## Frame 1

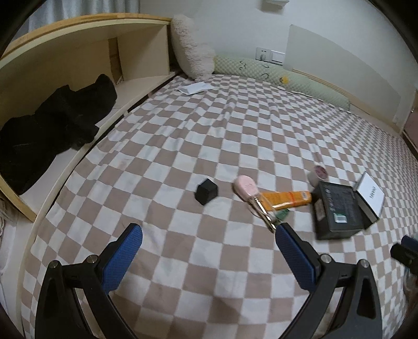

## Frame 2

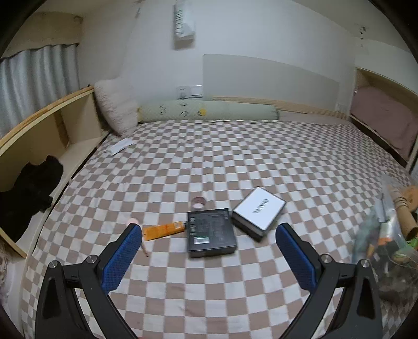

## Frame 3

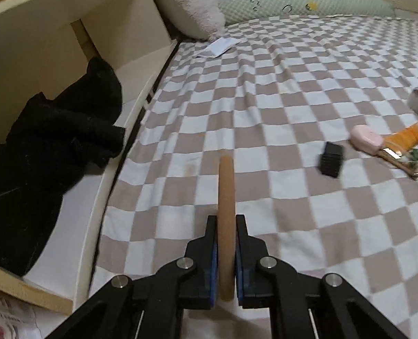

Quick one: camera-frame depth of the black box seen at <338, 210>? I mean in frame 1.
21 cm
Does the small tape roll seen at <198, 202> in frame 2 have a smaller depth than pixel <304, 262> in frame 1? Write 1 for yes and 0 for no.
0
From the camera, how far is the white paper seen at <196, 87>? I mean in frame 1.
52 cm
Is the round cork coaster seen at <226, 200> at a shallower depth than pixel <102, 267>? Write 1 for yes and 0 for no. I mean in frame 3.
1
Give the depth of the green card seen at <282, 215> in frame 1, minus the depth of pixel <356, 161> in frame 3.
3 cm
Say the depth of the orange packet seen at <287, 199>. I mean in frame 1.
26 cm
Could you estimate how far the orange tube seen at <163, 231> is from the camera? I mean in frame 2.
36 cm
